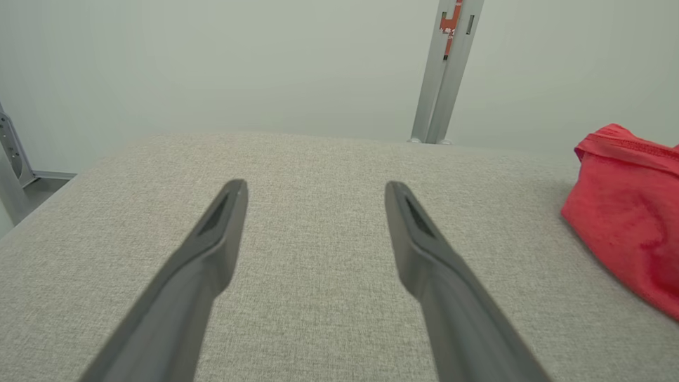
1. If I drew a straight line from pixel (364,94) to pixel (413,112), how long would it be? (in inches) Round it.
Around 5 inches
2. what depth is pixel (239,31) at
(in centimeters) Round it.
Around 64 centimeters
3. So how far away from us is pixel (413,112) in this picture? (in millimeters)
Around 747 millimeters
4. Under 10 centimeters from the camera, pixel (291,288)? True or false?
False
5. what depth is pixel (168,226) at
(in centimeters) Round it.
Around 28 centimeters
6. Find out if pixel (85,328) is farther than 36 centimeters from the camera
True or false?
False
